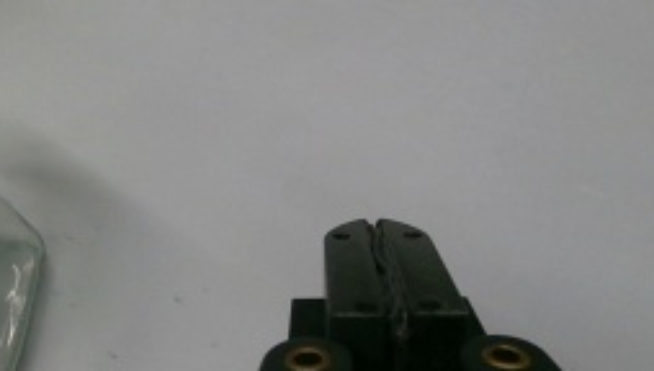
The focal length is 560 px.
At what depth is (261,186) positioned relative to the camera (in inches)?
8.40

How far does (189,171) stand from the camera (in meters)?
0.221

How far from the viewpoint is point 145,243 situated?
0.203 m

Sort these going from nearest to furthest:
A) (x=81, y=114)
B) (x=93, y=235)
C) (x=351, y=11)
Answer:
(x=93, y=235) < (x=81, y=114) < (x=351, y=11)

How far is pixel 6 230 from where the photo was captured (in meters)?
0.212

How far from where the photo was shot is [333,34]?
26.0 centimetres

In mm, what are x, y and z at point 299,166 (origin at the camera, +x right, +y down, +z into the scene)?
(-11, -7, 218)

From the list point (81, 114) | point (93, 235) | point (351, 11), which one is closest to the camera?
point (93, 235)

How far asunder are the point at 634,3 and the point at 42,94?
0.270 m

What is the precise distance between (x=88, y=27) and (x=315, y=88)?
125 millimetres

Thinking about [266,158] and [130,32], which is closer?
[266,158]

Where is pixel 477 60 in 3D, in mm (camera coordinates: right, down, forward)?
(64, -53, 243)

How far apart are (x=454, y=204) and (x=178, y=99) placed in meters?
0.126

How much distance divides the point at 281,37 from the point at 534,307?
16.2 cm

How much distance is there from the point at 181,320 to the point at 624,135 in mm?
176

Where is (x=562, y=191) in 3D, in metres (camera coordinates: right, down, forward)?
(0.084, 0.003, 0.202)

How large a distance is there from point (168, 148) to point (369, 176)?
0.083 metres

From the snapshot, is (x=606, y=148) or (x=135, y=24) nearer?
(x=606, y=148)

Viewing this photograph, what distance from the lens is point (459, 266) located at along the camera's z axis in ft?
0.615

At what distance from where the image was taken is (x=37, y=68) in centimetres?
26.6

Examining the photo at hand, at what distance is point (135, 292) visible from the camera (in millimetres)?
192

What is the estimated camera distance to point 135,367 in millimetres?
175

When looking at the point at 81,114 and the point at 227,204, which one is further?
the point at 81,114
